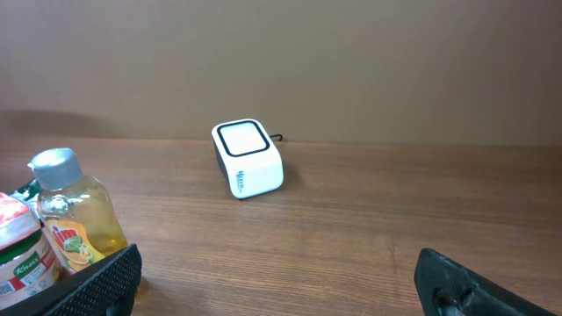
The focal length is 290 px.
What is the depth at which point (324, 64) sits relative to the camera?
54.9 cm

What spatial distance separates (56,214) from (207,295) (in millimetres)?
159

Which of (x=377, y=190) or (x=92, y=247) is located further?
(x=377, y=190)

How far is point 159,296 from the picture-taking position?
0.297m

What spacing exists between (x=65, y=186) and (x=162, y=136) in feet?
1.555

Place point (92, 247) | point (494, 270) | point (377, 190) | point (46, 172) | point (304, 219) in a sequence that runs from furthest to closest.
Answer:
point (377, 190) > point (304, 219) > point (494, 270) > point (92, 247) > point (46, 172)

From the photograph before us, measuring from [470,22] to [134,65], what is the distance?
0.653 meters

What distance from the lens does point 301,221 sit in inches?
15.49

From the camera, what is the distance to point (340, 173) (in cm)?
50.6

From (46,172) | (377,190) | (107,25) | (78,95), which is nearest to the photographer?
(46,172)

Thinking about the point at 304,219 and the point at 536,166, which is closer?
the point at 304,219

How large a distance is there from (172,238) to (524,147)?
2.188 ft

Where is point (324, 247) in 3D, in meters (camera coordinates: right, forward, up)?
(0.057, 0.349, -0.110)

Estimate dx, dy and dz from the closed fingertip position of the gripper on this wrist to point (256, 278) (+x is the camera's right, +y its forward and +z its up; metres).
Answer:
(-0.023, 0.217, -0.098)

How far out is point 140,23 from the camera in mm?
570

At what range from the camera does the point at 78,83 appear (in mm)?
662

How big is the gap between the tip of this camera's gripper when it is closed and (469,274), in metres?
0.054

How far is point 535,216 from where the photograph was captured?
380 mm

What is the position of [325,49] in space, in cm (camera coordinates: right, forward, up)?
(8.9, 53.6, 20.3)

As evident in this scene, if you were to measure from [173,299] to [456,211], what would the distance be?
0.378m

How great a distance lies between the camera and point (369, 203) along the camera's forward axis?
423mm

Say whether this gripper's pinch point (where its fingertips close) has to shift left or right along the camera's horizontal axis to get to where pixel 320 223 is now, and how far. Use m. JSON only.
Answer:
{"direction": "right", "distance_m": 0.059}

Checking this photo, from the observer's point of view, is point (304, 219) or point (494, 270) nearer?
point (494, 270)

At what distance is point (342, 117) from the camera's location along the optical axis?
0.594 metres

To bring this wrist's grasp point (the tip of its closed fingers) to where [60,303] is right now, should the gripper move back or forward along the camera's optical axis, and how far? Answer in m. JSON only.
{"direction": "back", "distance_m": 0.034}

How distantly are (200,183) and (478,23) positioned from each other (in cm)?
54.5

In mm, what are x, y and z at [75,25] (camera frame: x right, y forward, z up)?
(-429, 596, 278)
